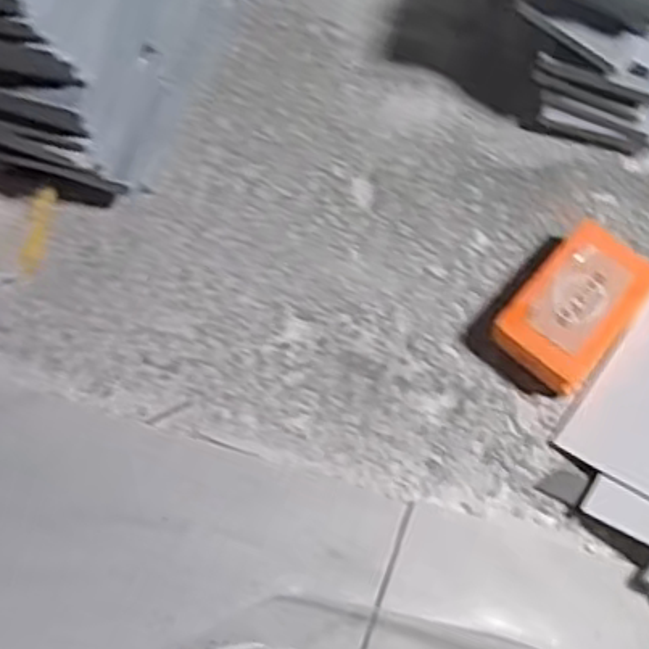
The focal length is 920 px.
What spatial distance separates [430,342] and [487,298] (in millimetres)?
46

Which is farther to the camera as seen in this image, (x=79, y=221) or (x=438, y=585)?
(x=79, y=221)

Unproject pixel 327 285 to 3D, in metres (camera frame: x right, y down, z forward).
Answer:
(0.005, -0.024, 0.601)

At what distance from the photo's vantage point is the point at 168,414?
1.912ft

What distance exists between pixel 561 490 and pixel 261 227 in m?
0.257

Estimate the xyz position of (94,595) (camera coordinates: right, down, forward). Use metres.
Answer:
(-0.127, 0.154, 0.543)

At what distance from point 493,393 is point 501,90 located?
0.713 feet

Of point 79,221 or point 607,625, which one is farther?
point 79,221

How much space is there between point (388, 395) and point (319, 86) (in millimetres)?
229

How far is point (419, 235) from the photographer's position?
60.6 cm

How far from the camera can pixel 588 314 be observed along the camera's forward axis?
533 millimetres

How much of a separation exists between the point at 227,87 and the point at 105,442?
25.5 cm

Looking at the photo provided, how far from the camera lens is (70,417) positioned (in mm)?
588

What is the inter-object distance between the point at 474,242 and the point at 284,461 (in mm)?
185

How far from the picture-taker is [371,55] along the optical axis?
2.174ft

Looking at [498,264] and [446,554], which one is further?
[498,264]

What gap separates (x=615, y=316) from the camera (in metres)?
0.544

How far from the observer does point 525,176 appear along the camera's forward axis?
0.609 m

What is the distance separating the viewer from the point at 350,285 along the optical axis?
60.1 centimetres

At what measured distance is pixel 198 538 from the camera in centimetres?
54.8

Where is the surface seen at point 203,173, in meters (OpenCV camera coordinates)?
(-0.075, -0.098, 0.640)
